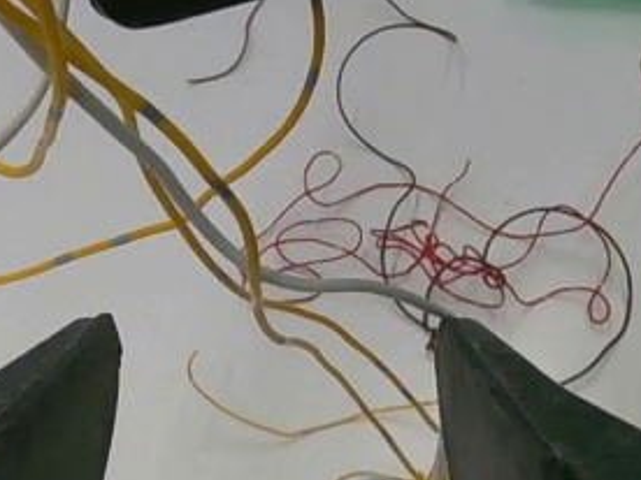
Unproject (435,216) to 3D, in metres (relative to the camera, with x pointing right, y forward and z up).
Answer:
(0.060, 0.480, 0.012)

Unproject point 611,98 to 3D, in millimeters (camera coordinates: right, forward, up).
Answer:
(161, 503, 78)

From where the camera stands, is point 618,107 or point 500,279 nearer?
point 500,279

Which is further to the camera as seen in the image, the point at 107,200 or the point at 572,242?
the point at 107,200

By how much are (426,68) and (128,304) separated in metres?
0.225

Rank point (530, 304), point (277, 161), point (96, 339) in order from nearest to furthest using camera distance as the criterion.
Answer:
point (96, 339) < point (530, 304) < point (277, 161)

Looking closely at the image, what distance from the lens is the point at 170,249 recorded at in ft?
1.661

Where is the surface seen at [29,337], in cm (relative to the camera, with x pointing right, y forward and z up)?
(-15.8, 48.9, -5.3)

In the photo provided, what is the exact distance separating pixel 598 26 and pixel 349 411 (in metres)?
0.282

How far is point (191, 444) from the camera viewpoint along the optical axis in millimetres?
428

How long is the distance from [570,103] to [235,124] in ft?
0.648

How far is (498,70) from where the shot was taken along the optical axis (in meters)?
0.536

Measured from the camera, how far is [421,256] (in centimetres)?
46.5

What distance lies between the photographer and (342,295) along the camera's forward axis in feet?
1.517

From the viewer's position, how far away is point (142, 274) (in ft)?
1.636

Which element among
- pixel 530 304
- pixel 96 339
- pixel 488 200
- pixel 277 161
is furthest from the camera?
pixel 277 161

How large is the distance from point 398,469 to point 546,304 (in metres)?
0.107

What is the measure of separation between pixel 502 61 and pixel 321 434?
0.254 m

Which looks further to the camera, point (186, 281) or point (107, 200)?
point (107, 200)

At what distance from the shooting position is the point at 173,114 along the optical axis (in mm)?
574

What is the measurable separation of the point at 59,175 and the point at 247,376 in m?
0.204

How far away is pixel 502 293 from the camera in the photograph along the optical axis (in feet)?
1.446

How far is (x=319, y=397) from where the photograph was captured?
42.9 centimetres
